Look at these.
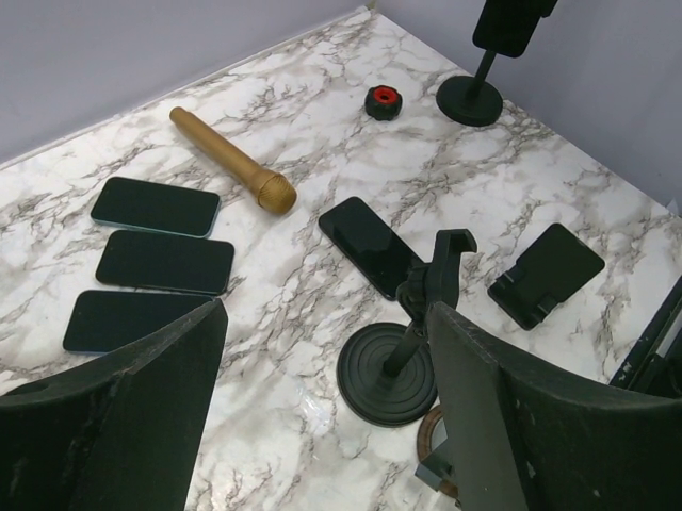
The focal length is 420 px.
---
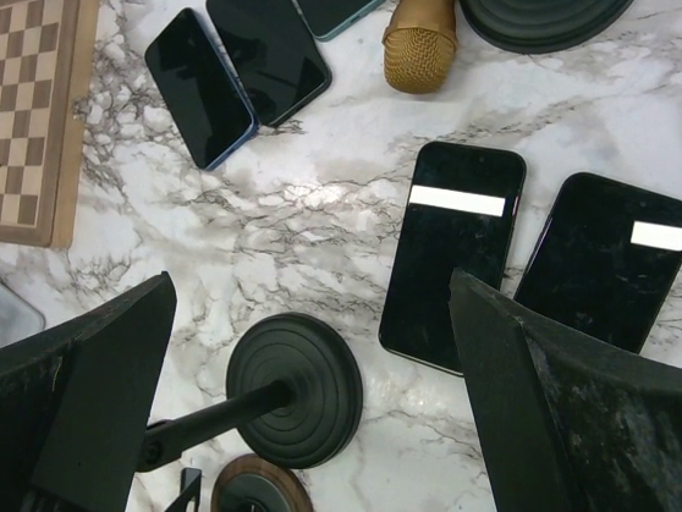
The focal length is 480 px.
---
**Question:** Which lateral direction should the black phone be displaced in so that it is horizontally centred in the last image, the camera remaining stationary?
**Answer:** Left.

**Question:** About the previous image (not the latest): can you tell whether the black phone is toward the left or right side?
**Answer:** Left.

